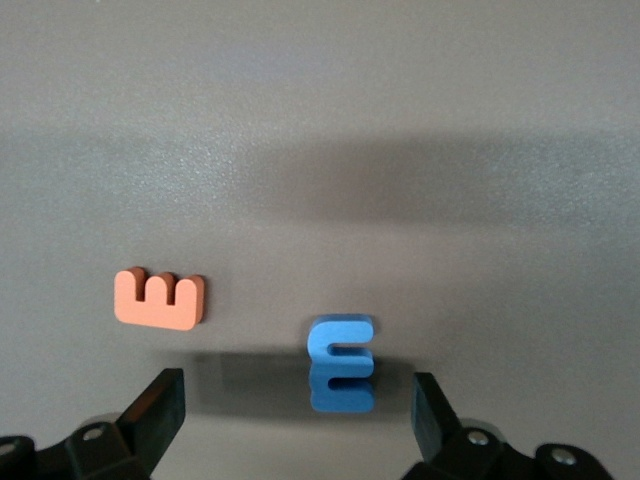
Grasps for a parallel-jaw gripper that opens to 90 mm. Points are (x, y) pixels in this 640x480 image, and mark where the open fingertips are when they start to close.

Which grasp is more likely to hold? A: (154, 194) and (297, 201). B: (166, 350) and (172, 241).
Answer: B

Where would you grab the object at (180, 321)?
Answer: [[162, 240], [164, 346]]

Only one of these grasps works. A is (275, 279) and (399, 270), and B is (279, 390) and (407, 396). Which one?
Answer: B

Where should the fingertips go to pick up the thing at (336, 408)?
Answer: [[281, 361], [400, 358]]

